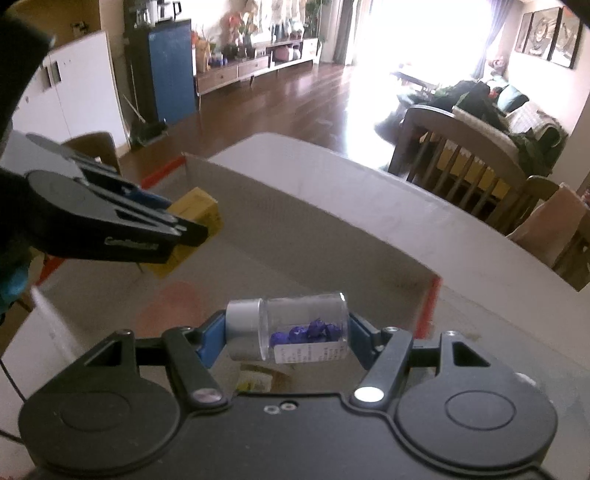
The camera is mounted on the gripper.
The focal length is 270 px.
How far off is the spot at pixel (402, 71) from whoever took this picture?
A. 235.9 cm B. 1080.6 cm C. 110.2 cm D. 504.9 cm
A.
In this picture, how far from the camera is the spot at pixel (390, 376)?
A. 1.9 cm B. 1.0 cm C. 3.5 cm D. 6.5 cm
D.
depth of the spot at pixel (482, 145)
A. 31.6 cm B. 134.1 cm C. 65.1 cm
C.
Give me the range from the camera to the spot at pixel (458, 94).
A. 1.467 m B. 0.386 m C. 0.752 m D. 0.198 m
A.
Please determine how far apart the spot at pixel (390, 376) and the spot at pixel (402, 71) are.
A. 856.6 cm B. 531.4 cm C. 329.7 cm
C.
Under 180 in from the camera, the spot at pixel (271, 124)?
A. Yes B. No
A.
